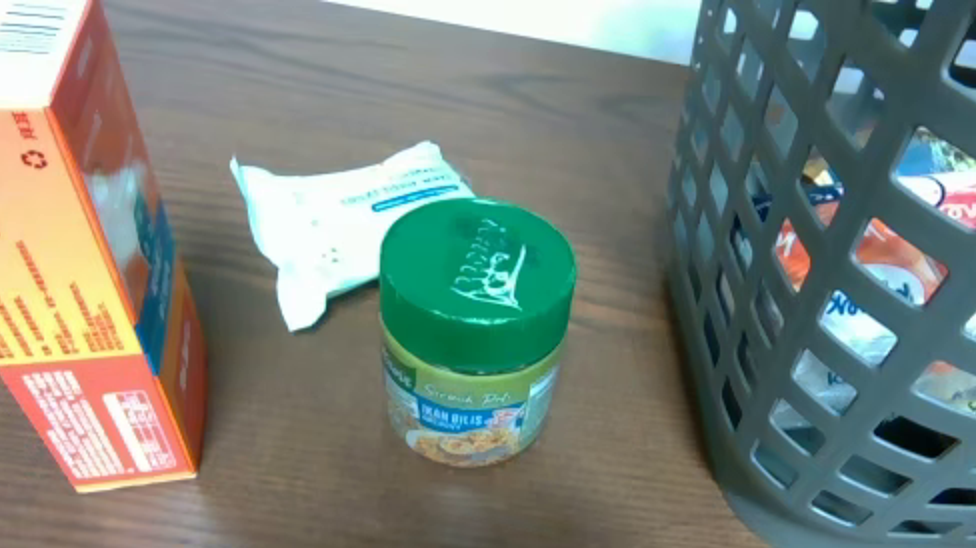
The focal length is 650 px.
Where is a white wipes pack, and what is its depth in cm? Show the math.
Location: (351, 209)
Opposite edges: (259, 248), (459, 174)
Size in pixels = sqrt((459 - 259)**2 + (248 - 174)**2) = 213 px
True size ~ 10.4 cm
Depth = focal length * true size / size in pixels = 650 * 10.4 / 213 = 31.7 cm
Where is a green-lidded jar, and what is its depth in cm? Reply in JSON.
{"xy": [473, 331], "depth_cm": 19.8}
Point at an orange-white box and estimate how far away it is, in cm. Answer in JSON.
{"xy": [69, 283], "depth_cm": 16.5}
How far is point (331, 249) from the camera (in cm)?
28.4
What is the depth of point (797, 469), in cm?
22.1
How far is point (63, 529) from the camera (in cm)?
21.4
